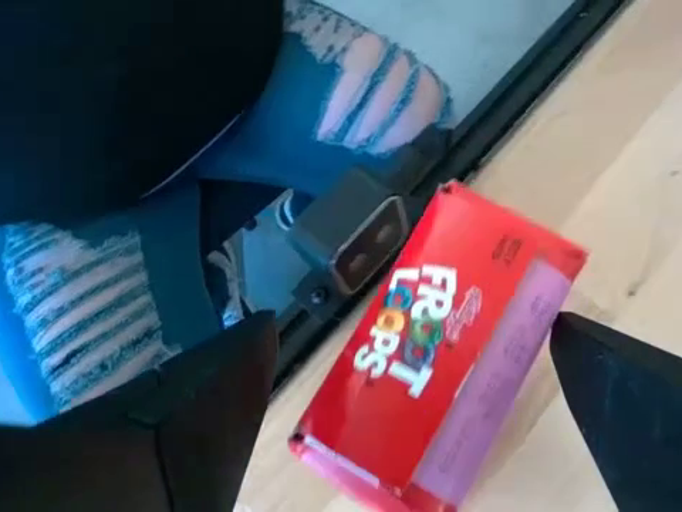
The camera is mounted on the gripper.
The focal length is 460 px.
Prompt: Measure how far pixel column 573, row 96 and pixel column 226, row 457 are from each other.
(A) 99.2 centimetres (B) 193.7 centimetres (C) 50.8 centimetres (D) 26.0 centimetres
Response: D

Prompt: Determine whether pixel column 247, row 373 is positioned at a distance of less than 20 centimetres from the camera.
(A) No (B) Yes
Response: B

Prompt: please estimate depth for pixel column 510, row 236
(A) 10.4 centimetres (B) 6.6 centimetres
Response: A

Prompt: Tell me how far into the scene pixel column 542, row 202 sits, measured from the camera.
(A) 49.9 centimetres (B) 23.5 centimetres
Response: B

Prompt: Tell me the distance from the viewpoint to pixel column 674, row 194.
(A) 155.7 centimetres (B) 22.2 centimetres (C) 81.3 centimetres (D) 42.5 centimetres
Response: B

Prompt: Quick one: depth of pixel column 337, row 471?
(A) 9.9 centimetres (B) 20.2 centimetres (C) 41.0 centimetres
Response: A

